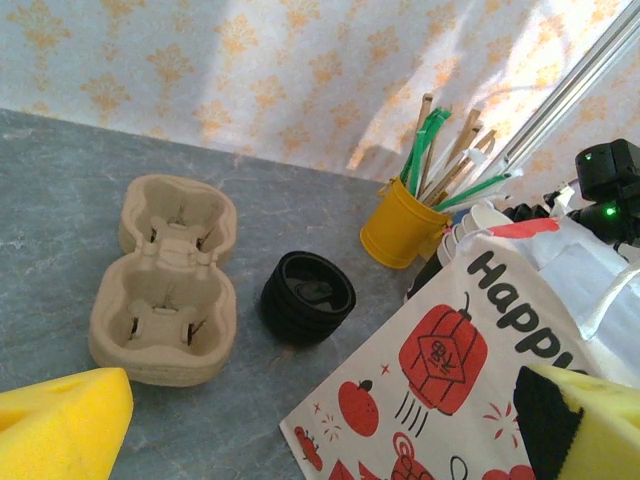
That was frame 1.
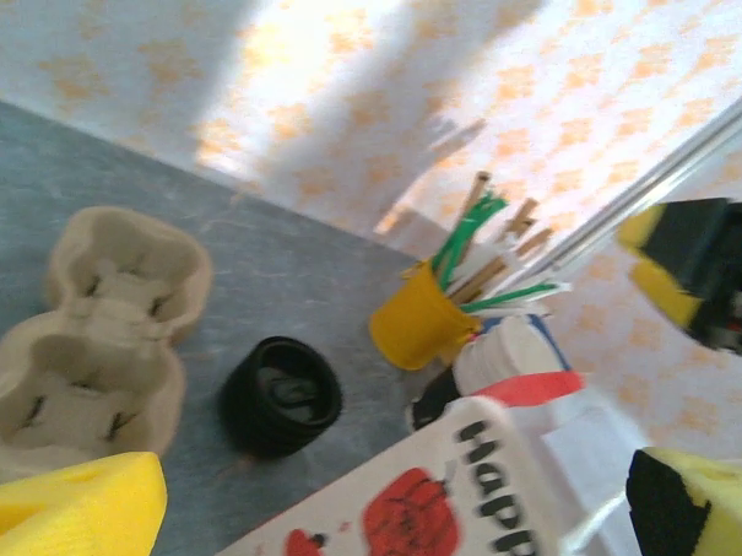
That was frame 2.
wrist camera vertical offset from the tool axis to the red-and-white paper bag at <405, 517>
down by 110 millimetres
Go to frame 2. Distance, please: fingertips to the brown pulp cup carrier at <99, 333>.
about 286 millimetres
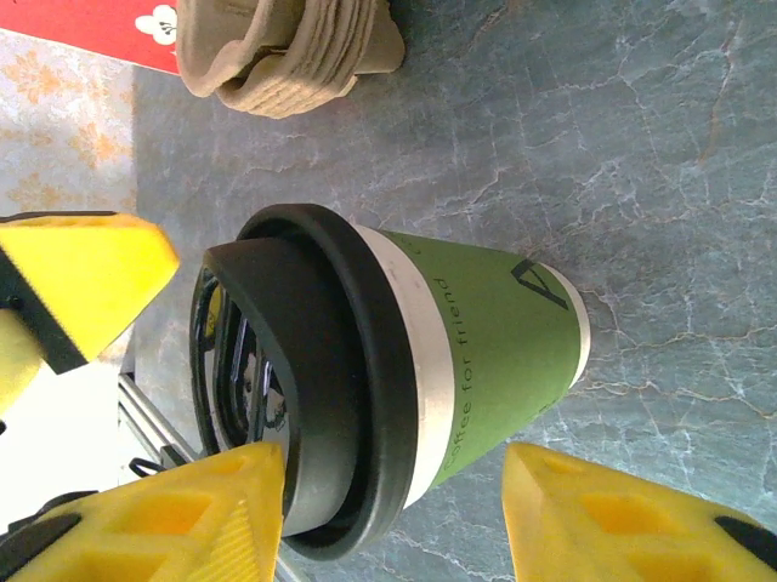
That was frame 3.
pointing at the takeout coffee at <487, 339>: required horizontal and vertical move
right by 23 millimetres; up by 9 millimetres
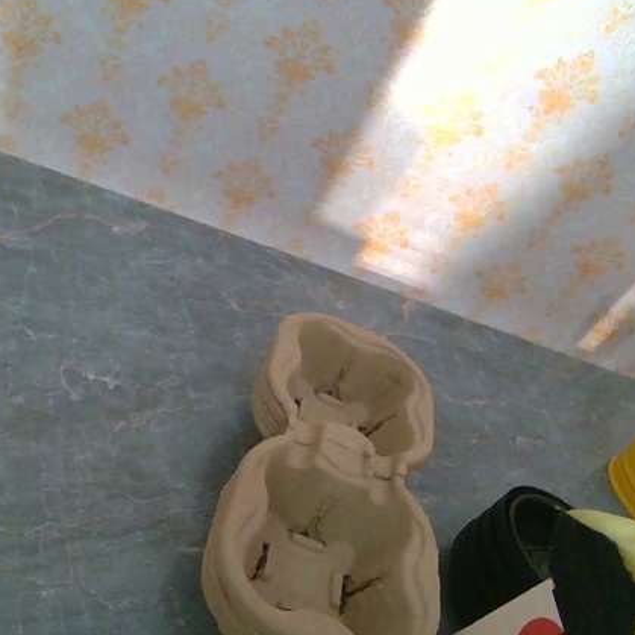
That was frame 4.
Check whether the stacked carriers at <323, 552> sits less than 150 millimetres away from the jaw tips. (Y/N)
N
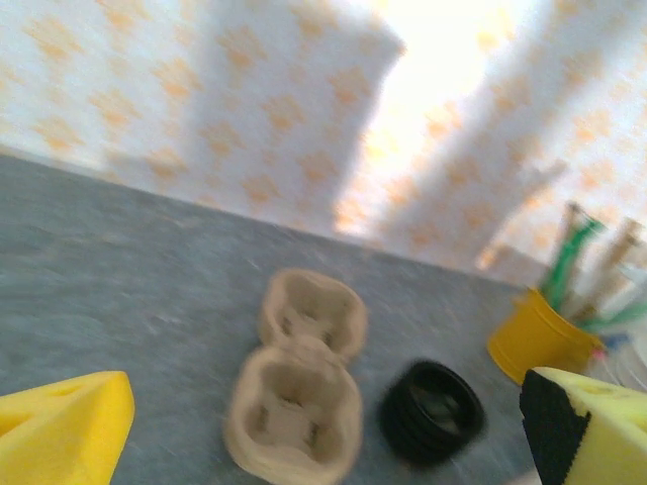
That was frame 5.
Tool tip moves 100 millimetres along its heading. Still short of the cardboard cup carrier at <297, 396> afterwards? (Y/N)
Y
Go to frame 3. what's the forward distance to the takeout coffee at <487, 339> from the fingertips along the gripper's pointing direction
about 31 millimetres
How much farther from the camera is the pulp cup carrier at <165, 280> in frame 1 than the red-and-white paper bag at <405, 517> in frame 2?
121 millimetres
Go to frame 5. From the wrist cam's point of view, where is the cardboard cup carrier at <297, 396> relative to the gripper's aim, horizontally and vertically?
left by 23 millimetres; down by 212 millimetres
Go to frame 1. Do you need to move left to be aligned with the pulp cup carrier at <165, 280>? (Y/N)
Y
